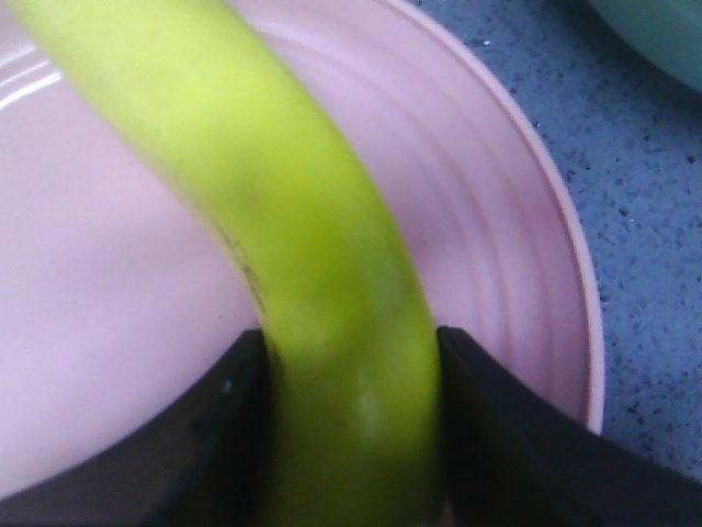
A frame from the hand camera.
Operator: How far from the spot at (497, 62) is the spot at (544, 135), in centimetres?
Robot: About 2.8 centimetres apart.
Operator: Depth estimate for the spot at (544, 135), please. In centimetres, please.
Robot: It's about 16.5 centimetres away.
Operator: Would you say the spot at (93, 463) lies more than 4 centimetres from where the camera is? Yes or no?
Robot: yes
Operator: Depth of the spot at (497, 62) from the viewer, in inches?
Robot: 6.7 inches or so.
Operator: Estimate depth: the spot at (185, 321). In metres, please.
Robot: About 0.140 metres.
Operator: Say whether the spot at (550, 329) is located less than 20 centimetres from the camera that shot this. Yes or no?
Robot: yes
